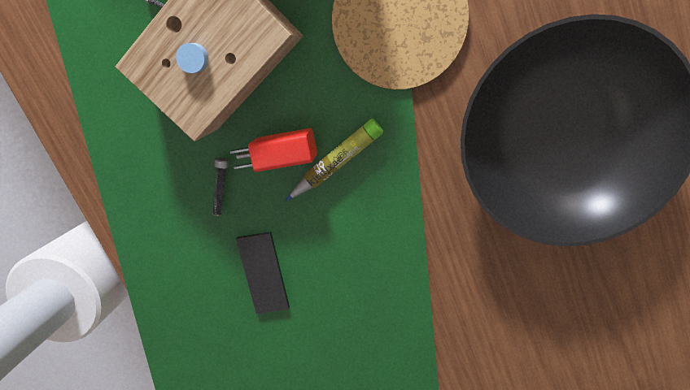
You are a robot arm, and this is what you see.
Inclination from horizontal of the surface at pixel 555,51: 42 degrees
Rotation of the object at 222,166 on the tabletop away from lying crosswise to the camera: 81 degrees
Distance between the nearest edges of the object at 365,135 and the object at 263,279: 3 centimeters
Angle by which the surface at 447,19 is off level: 0 degrees
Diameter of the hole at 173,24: 1 centimeter
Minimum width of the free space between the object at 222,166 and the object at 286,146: 1 centimeter
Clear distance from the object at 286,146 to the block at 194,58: 2 centimeters
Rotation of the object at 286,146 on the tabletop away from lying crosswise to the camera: 11 degrees
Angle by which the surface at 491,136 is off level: 38 degrees
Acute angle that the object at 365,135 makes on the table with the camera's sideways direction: 40 degrees
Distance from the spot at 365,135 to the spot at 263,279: 16 centimeters
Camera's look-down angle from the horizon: 72 degrees
